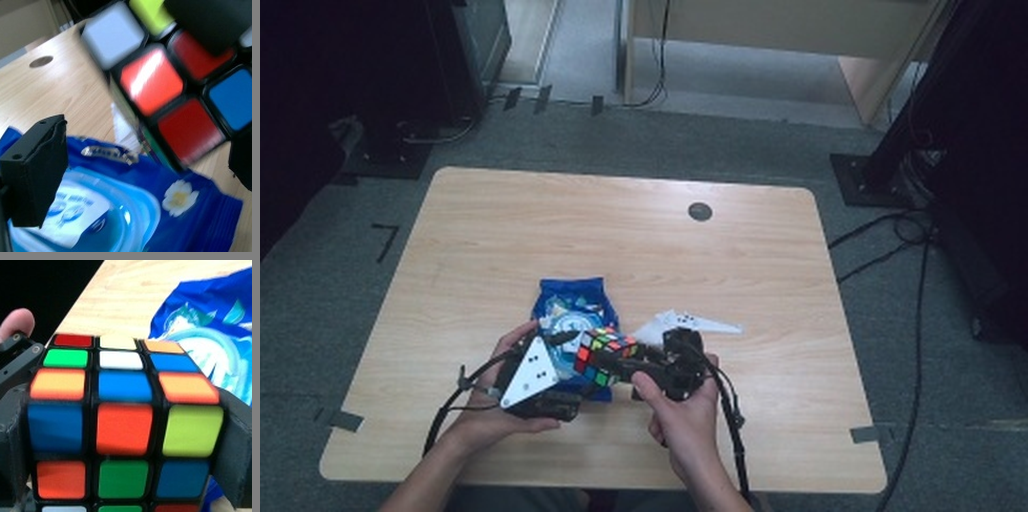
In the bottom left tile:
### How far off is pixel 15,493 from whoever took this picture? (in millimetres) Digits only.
70

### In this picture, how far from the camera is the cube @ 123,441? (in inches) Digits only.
3.2

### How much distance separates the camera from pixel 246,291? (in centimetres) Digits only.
22.1

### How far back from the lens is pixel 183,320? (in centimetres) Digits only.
24.8

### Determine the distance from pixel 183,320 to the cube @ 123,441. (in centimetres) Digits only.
19.1

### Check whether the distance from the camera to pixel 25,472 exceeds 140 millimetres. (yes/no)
no

